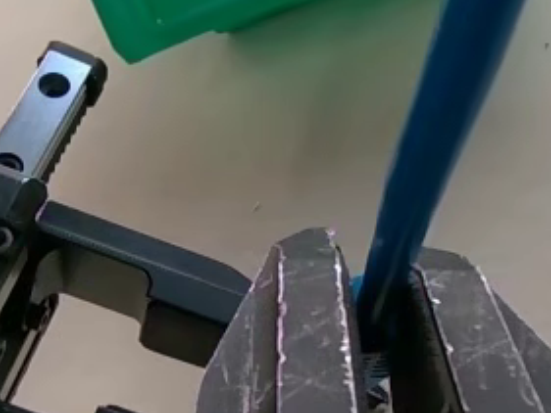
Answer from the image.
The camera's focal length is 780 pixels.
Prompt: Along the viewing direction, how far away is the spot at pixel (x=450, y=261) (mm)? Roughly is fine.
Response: 85

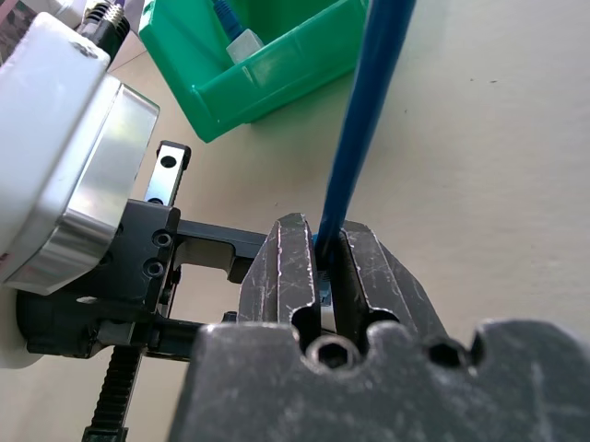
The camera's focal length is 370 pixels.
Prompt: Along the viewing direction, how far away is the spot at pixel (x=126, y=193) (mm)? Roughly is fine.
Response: 79

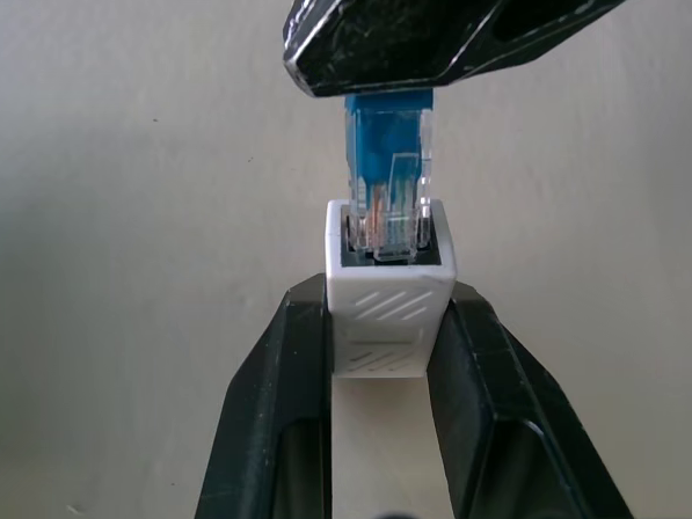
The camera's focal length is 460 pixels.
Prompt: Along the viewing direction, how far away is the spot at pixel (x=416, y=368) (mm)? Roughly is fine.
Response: 90

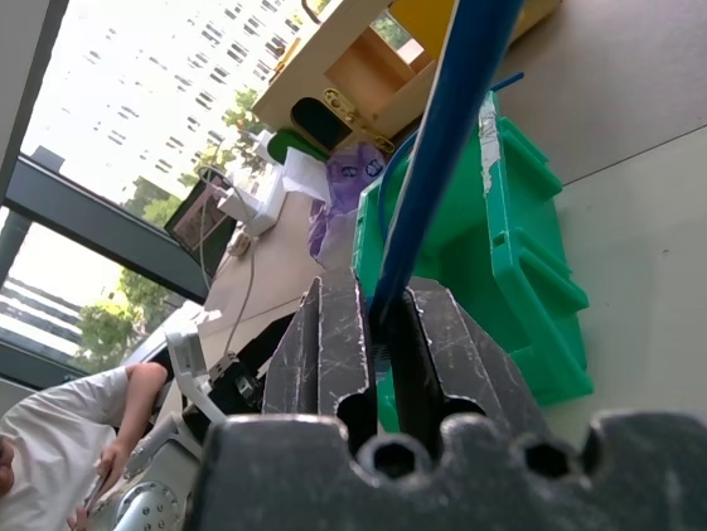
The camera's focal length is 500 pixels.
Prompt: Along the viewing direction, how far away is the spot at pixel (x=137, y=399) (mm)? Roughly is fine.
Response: 928

